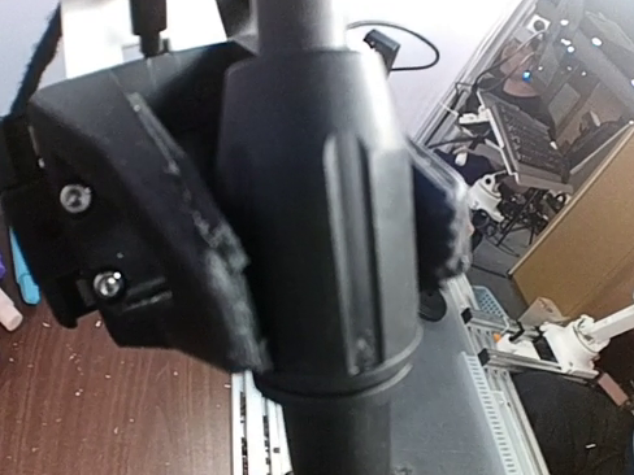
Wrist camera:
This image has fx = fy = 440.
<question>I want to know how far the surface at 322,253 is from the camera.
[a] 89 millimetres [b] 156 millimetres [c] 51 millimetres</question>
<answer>c</answer>
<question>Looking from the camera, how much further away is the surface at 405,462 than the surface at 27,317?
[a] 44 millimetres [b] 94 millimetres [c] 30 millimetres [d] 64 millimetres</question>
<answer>b</answer>
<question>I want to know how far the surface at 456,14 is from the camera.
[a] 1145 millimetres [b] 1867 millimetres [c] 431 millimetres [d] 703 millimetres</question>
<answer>d</answer>
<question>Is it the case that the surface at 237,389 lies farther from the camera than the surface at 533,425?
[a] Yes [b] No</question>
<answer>b</answer>
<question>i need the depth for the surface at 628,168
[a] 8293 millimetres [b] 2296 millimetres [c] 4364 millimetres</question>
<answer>b</answer>
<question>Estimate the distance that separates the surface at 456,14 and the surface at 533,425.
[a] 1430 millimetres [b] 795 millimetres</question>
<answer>b</answer>
